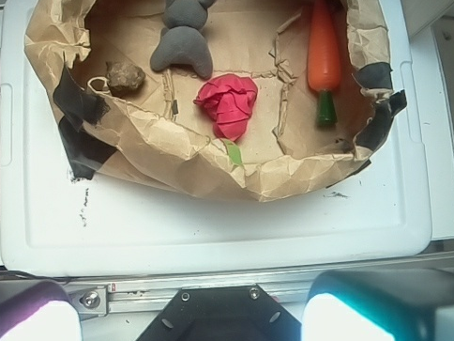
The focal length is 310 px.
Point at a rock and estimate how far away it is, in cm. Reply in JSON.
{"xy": [126, 77], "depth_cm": 27.9}
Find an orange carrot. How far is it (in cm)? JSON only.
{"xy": [324, 72], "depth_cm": 27.3}
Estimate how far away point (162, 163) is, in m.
0.19
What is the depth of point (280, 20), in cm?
29.7
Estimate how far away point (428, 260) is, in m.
0.28
